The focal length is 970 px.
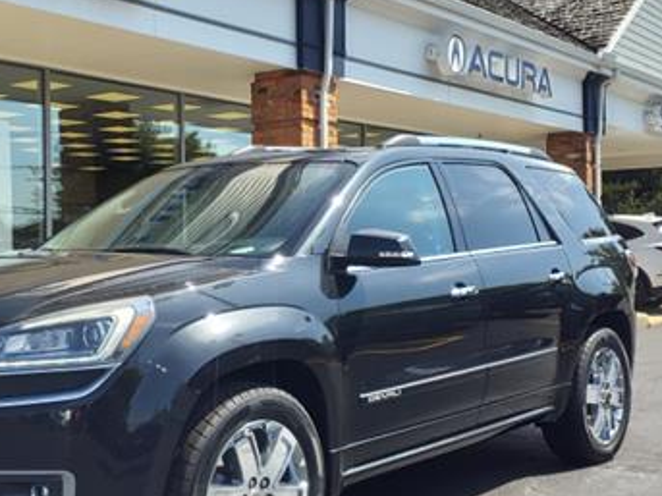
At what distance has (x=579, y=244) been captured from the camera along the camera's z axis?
598cm

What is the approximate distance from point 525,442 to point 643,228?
1036 cm

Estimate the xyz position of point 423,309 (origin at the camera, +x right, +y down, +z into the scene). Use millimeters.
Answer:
(418, 281, 4446)

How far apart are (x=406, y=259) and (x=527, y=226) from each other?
1710 millimetres

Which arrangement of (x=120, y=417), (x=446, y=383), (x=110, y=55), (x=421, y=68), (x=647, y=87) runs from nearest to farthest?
(x=120, y=417), (x=446, y=383), (x=110, y=55), (x=421, y=68), (x=647, y=87)

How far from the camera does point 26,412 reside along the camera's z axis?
10.1 feet

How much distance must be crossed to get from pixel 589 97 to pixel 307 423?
13.6 metres

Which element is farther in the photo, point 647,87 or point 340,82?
point 647,87

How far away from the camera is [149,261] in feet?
12.7

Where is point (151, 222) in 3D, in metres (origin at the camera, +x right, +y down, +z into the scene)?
(-0.86, -0.12, 4.56)

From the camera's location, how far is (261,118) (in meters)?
10.3

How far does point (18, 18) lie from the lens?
7.69 metres

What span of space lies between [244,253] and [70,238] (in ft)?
3.97

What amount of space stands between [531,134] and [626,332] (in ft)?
34.6

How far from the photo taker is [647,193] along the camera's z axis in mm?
40021

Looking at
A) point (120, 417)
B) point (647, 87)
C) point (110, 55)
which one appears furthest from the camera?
point (647, 87)

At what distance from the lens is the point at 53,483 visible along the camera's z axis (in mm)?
3080

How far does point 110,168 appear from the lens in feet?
37.0

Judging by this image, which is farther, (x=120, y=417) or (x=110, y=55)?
(x=110, y=55)

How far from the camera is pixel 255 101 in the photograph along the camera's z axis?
1038 cm

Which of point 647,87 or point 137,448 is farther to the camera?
point 647,87

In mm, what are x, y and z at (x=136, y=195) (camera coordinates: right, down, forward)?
(-1028, -275, 5025)

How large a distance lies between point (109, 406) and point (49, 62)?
24.1 ft
